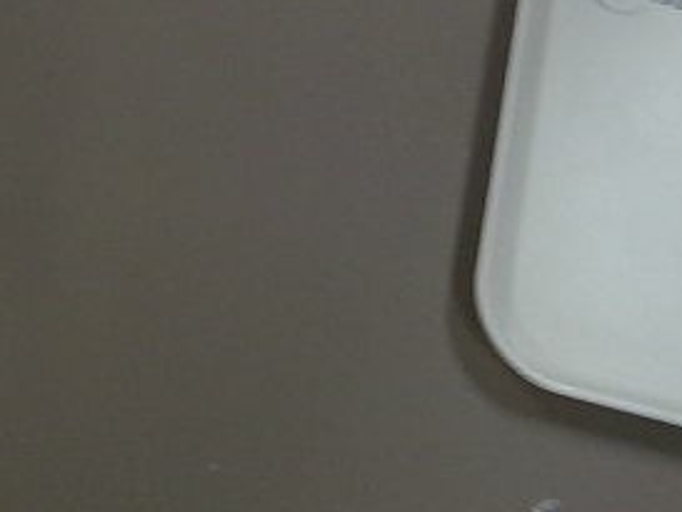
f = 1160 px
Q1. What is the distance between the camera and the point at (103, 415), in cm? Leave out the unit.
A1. 37.7

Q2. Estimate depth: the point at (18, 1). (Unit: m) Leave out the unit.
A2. 0.411

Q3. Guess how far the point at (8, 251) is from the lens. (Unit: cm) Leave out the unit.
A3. 38.6

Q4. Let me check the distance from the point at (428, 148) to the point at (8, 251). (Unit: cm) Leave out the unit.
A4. 15.3

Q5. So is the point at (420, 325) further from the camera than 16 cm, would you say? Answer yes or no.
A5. yes

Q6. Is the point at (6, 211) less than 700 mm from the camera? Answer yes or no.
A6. yes

